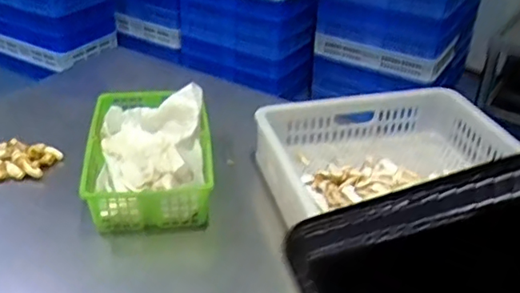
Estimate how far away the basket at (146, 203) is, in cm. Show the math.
Edge pixels: (142, 91), (142, 229)
Real span ≈ 24.4 cm
Span in pixels = 229 - 91 = 138 px
Focal length ≈ 550 px
Distance from the camera = focal length · real span / span in pixels = 550 · 24.4 / 138 = 97.2 cm
